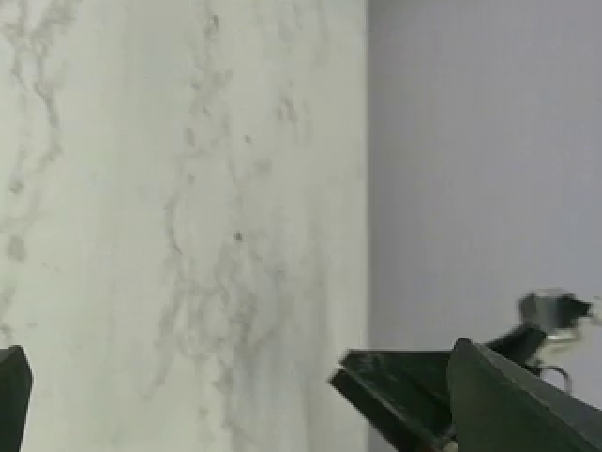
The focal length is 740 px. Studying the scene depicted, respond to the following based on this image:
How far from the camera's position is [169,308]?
46.8 centimetres

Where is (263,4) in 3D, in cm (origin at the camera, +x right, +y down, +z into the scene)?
(-3.4, -19.3, 65.6)

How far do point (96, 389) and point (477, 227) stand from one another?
0.64 m

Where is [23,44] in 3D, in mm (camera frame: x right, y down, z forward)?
(-138, -90, 360)

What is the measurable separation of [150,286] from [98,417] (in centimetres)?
9.2

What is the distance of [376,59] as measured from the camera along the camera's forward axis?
1032 millimetres

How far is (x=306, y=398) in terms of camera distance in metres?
0.68

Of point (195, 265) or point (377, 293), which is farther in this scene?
point (377, 293)

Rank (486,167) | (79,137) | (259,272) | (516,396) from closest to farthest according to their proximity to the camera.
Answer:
(516,396) → (79,137) → (259,272) → (486,167)

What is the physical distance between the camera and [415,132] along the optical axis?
987 mm

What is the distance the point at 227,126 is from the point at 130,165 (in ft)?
0.47

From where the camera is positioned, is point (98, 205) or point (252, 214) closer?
point (98, 205)

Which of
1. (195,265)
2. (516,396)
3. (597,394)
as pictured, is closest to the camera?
(516,396)

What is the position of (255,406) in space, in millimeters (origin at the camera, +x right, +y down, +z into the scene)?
(-36, 143, 578)

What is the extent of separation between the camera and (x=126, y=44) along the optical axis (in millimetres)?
447

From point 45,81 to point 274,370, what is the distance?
333mm

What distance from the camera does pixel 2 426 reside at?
12.8 cm

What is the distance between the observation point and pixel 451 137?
96.9cm

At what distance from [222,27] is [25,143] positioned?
0.839ft

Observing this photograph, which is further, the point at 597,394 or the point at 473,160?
the point at 473,160

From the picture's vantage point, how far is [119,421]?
0.41m

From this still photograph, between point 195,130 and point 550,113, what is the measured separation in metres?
0.56

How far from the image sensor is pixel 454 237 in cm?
93.7
